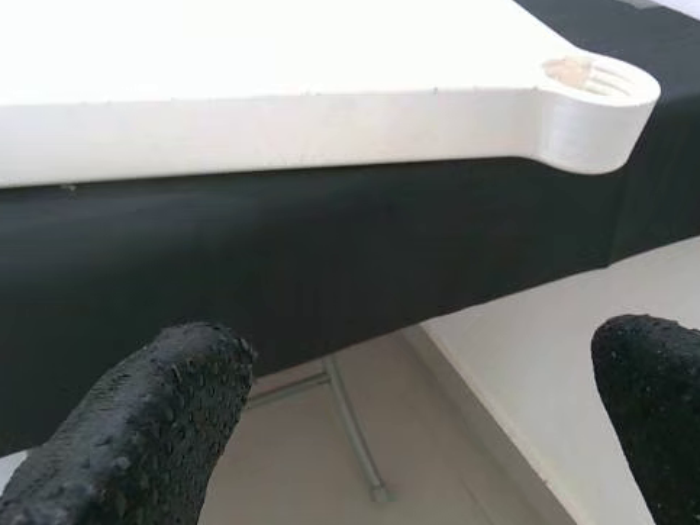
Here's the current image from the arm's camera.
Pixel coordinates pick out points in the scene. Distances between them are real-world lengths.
How distant is the spot at pixel (423,293) from the spot at pixel (667,9)? 35.1 centimeters
Is the spot at pixel (657,234) further back in the scene than the spot at pixel (483,211)? Yes
Using depth, how far is the spot at pixel (58,454) from the spot at pixel (106,438)? 0.5 centimeters
